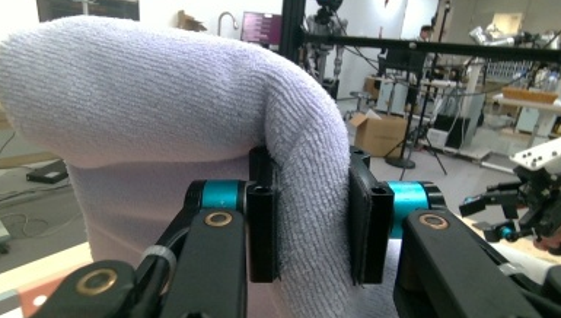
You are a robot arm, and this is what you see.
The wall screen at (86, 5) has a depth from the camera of 1.463 m.
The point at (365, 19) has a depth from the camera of 4.572 m.
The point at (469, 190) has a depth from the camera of 2.493 m.
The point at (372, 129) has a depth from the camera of 2.955 m.
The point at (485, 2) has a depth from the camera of 4.357 m.
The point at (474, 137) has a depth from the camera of 3.968 m.
